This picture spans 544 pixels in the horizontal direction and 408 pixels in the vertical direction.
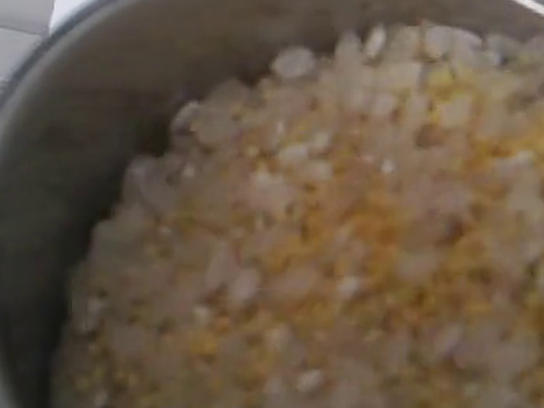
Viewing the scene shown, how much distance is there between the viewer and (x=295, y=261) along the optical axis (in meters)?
0.10

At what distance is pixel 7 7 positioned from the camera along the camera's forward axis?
83.3 centimetres

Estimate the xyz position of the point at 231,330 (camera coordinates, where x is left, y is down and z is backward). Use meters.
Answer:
(0.004, 0.014, -0.091)

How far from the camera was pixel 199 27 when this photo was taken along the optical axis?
10.8 centimetres

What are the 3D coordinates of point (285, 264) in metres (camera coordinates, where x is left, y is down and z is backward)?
(-0.002, 0.007, -0.096)

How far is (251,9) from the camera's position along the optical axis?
0.11 m

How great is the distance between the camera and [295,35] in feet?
0.37

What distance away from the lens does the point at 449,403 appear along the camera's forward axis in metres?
0.08

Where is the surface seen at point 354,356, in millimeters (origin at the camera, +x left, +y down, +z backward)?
(-9, 16, -87)

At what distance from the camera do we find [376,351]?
88 mm

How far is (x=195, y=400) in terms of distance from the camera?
8.2 centimetres

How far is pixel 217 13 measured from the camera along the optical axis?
0.11 m
